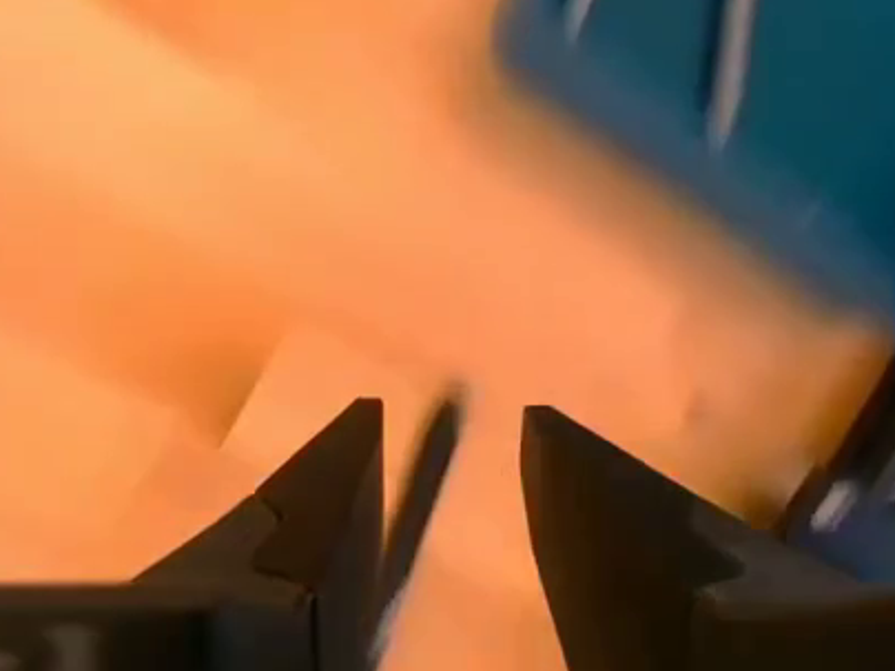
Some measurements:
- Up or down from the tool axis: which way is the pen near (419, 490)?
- Down
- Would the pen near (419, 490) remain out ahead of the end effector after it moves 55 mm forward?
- Yes
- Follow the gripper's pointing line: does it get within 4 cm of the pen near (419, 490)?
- No
